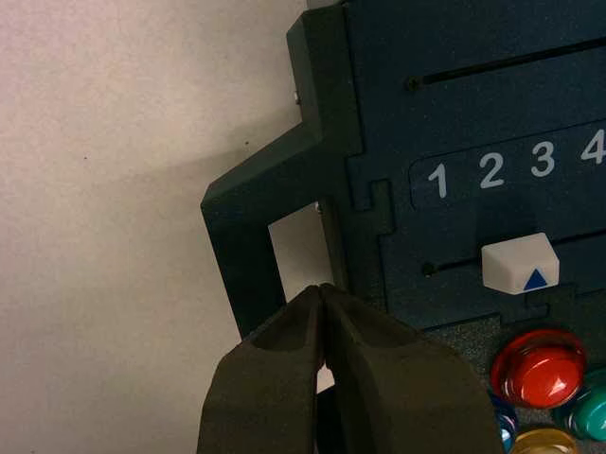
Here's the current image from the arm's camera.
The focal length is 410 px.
Operator: what depth is the blue triangle at x=536, y=280 at
(in cm)
Robot: 11.5cm
Operator: how far apart the spot at pixel x=465, y=37 and the blue triangle at x=536, y=280
(in cm)
Robot: 6.8cm
Operator: Give me the depth of the spot at pixel x=401, y=404. (in cm)
Robot: 7.0cm
Operator: What's the spatial distance between the spot at pixel x=188, y=386 and the spot at pixel x=556, y=219? (in cm)
Robot: 21.3cm
Operator: What's the depth to the spot at pixel x=556, y=219? (in cm)
Robot: 12.4cm
Operator: How far from the camera would you say the spot at pixel x=188, y=386 is? (in cm)
Robot: 24.5cm
Operator: Which object, the spot at pixel x=465, y=37 or the spot at pixel x=129, y=121, has more distance to the camera?
Robot: the spot at pixel x=129, y=121
